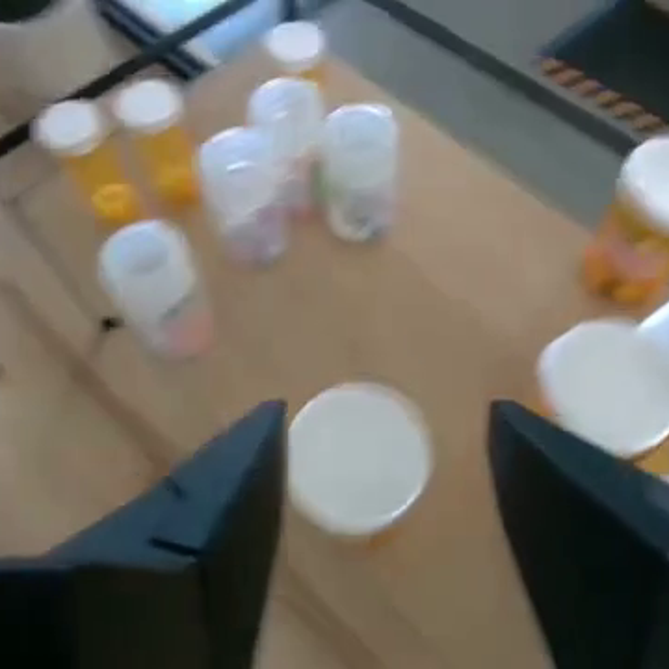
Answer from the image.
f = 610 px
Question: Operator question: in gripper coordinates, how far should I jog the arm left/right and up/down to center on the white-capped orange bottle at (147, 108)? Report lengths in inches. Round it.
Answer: left 4 in, up 2 in

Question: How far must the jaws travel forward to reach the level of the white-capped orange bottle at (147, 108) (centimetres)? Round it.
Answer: about 18 cm

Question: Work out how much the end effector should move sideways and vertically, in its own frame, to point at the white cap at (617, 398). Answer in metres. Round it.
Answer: right 0.08 m, down 0.03 m

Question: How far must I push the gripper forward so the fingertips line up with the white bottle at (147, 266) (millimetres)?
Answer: about 123 mm

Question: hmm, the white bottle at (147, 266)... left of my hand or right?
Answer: left

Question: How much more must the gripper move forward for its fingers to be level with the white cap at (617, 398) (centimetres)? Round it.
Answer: about 8 cm

